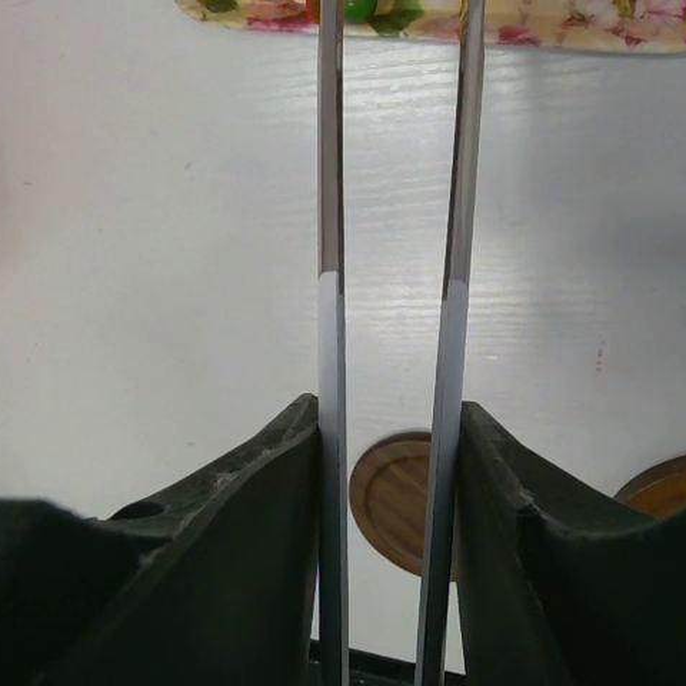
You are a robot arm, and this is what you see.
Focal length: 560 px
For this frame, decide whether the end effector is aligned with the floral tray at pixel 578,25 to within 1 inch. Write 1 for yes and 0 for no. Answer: 0
